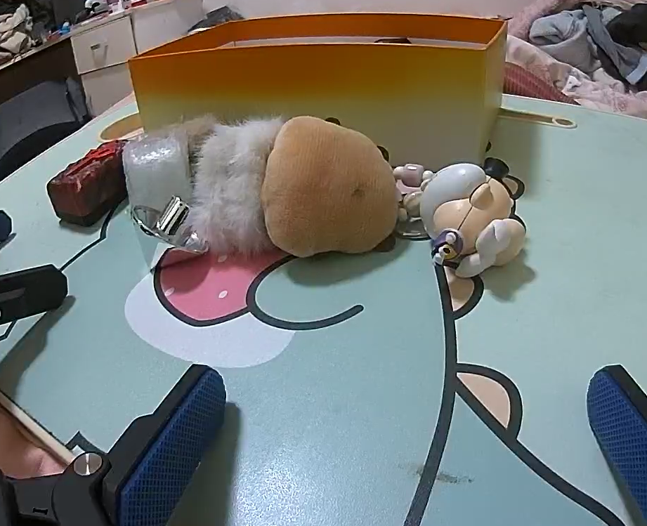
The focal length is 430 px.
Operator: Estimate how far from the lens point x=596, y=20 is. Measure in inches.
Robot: Approx. 27.4 in.
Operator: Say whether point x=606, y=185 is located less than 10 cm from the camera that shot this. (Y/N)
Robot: N.
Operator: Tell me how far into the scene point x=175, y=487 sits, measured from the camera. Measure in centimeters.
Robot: Approx. 8.9 cm.
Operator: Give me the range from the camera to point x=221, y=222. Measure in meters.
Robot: Approx. 0.184 m.
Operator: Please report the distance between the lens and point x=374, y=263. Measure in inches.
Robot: Approx. 7.0 in.
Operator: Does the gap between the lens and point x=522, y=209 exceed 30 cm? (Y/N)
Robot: N.
